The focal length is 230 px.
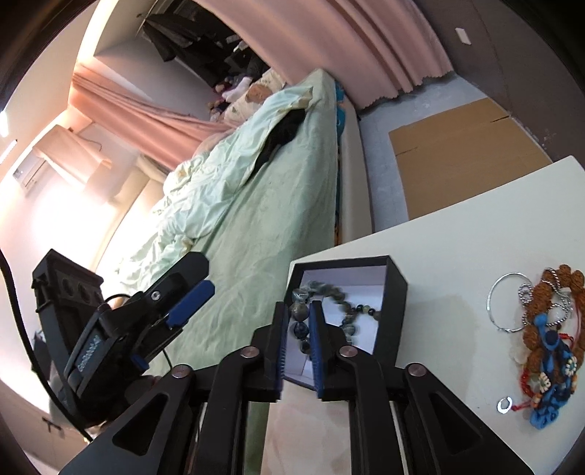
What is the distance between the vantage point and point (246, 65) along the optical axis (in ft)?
6.145

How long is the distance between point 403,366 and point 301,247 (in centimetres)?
25.2

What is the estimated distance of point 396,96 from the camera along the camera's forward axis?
108.4 centimetres

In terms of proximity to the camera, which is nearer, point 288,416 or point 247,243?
point 288,416

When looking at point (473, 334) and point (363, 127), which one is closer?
point (473, 334)

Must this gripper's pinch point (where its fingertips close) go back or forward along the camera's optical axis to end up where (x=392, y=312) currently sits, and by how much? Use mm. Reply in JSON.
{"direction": "forward", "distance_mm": 27}

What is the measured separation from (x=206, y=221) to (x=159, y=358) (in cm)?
44.3

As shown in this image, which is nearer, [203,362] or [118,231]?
[203,362]

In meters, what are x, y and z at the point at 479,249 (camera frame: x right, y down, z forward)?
(0.170, -0.002, 0.158)

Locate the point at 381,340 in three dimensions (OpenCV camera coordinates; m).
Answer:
(0.059, 0.061, 0.138)

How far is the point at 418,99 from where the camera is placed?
990mm

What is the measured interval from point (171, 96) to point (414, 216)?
2.208 meters

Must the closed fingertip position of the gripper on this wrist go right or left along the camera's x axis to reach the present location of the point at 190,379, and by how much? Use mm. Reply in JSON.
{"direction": "left", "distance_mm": 36}

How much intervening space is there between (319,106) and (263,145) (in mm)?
290

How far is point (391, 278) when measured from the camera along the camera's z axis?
0.157 m

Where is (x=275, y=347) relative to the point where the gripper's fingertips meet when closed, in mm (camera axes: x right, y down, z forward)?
(-9, 0, -50)

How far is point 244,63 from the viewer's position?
6.069ft

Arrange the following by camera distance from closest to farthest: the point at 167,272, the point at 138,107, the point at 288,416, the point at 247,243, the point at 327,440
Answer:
the point at 167,272, the point at 327,440, the point at 288,416, the point at 247,243, the point at 138,107

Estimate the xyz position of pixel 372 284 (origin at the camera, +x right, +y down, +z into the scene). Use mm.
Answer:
(78, 33, 217)

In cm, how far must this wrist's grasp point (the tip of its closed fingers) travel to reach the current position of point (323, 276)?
10.9

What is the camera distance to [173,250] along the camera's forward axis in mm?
798

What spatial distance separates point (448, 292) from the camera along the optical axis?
165 mm

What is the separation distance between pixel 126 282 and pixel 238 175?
979 millimetres

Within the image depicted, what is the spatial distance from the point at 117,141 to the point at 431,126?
276.5cm

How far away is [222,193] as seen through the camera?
26.10 inches

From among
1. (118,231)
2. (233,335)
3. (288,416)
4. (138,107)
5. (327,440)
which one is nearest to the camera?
(327,440)

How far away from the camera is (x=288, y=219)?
40.9cm
